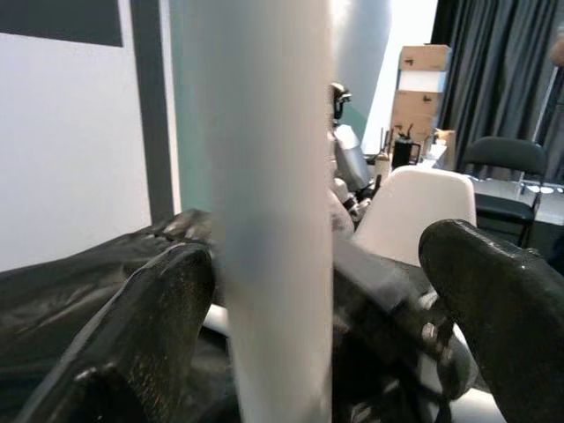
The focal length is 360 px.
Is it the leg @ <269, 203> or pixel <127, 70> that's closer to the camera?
Closer: the leg @ <269, 203>

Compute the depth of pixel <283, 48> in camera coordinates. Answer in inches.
About 2.7 inches.

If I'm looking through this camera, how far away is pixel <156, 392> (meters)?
The camera is 0.064 meters from pixel <156, 392>.

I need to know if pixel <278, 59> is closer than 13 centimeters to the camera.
yes

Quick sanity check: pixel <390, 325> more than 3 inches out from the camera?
yes

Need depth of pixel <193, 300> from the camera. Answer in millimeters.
82 millimeters, roughly.

